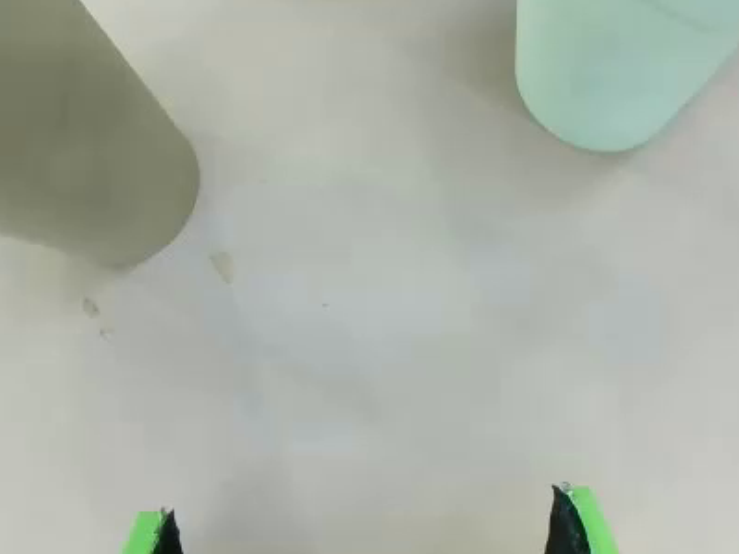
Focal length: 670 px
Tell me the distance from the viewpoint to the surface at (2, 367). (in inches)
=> 10.2 in.
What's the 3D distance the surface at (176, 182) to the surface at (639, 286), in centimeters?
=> Close to 17.8 cm.
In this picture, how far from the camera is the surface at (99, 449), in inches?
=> The depth is 9.8 in.
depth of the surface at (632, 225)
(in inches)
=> Estimated at 9.7 in.
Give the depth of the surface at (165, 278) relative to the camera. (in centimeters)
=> The surface at (165, 278) sits about 25.9 cm away.
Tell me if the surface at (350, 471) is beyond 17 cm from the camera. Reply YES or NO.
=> YES.
